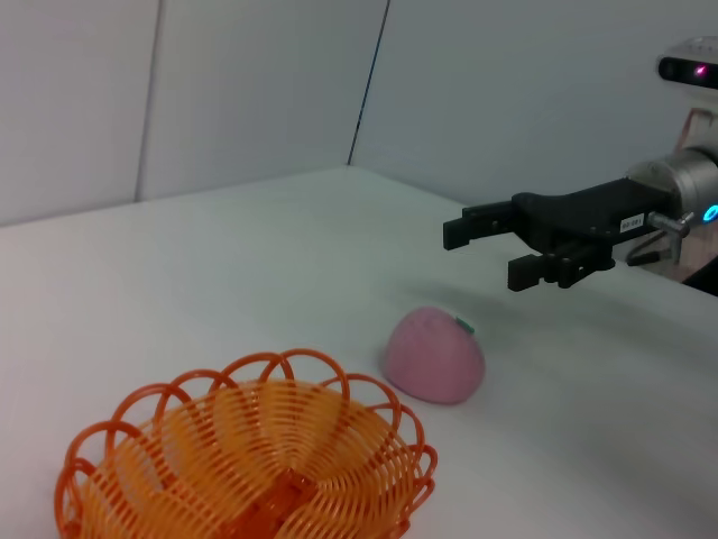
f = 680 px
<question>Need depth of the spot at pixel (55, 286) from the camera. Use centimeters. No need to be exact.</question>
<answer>43 cm</answer>
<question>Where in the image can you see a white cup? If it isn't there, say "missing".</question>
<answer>missing</answer>
